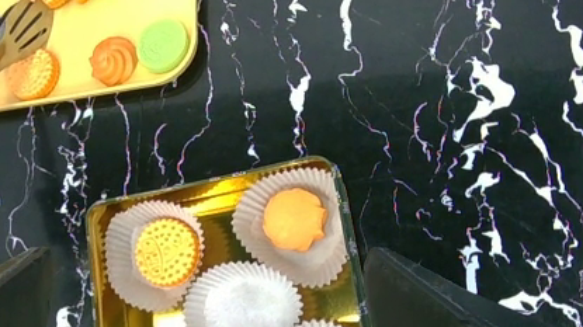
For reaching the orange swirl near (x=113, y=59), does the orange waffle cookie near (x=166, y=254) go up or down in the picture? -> Up
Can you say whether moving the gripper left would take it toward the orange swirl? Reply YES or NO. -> YES
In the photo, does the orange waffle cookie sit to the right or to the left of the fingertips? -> Left
